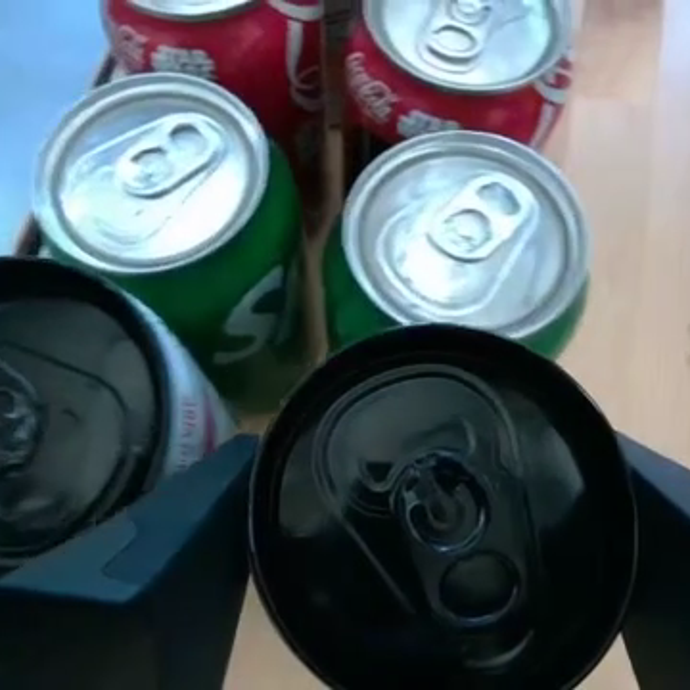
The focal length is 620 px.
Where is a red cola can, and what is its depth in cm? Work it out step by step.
Position in the image: (459, 64)
Opposite edges: (345, 72), (570, 72)
Apparent size = 570 - 345 = 225 px
True size ≈ 5.9 cm
Depth = focal length × true size / apparent size = 620 × 5.9 / 225 = 16.3 cm
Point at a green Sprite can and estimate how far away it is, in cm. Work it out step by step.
Position in the image: (163, 184)
Opposite edges: (67, 114), (302, 305)
Apparent size = √((302 - 67)² + (305 - 114)²) = 303 px
True size ≈ 7.5 cm
Depth = focal length × true size / apparent size = 620 × 7.5 / 303 = 15.3 cm
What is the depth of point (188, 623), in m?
0.075
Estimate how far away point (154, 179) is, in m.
0.142
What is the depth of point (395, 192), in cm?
14.2
